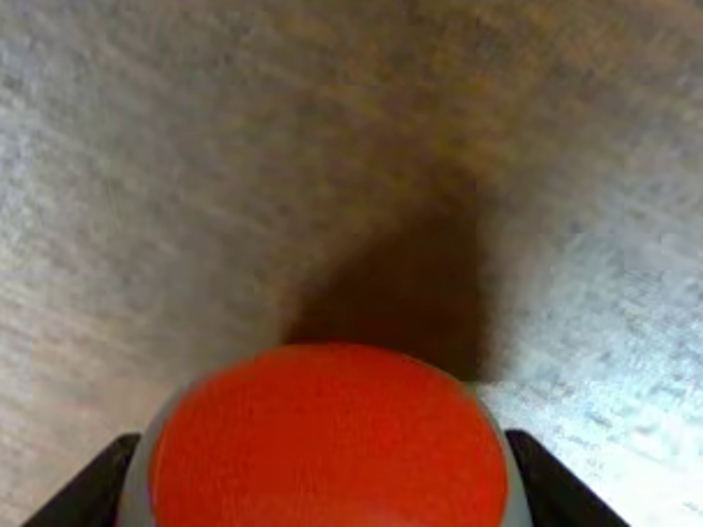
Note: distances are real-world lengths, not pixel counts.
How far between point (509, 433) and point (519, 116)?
0.038 m

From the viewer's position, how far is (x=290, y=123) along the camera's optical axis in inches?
3.61

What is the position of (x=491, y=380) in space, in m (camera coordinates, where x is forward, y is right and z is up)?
(0.107, 0.019, -0.016)

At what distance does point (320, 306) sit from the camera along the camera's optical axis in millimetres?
105

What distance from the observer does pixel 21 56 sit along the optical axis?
9.3 cm

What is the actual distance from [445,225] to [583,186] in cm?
1.7

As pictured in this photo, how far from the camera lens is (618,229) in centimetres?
9.2

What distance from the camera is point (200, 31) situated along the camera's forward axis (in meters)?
0.087

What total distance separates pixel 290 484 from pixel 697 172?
5.7 cm

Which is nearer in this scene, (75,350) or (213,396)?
(213,396)

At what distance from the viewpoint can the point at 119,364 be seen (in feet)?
0.386

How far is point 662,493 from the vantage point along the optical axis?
4.43 inches

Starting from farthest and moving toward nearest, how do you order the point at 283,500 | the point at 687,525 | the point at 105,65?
the point at 687,525 > the point at 105,65 > the point at 283,500

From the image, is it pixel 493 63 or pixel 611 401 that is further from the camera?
pixel 611 401

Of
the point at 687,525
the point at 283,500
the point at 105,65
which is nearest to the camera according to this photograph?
the point at 283,500

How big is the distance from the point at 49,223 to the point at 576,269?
0.072 m

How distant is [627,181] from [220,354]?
6.2cm

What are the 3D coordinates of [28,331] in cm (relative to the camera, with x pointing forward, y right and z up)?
(11.7, -5.1, -1.1)

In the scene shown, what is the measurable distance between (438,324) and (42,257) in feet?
0.190

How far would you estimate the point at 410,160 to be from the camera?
9.2 cm

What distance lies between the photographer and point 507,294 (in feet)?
0.326

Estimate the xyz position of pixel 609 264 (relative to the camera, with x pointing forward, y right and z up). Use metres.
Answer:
(0.095, 0.032, 0.000)

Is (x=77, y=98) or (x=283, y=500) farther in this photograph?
(x=77, y=98)
